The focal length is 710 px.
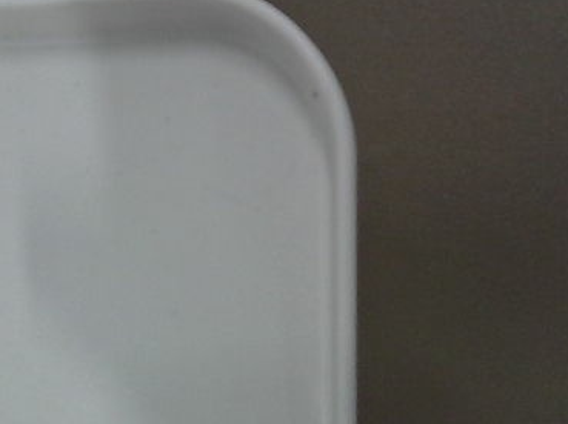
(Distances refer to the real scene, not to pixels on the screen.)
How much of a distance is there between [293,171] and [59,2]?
80 millimetres

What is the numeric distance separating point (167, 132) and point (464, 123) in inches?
3.22

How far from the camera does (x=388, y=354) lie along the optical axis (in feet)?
0.697

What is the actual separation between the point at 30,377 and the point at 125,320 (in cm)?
3.2

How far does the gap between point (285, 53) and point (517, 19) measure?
6.3cm

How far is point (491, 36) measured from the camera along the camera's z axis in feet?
0.625

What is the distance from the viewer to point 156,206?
19.4 cm

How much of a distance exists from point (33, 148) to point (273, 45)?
0.241 ft

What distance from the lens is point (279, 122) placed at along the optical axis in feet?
0.628

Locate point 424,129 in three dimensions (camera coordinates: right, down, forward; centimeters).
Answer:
(3.9, -2.3, 19.9)

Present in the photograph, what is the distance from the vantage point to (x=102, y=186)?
0.644 ft

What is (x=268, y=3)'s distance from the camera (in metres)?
0.204

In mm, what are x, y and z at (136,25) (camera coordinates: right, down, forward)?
(-40, -51, 193)

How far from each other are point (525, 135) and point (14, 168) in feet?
0.466

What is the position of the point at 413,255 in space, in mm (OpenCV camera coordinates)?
(37, 13, 206)

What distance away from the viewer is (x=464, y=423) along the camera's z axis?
210 mm

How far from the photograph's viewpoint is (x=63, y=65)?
0.198 m

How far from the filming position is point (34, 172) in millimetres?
200
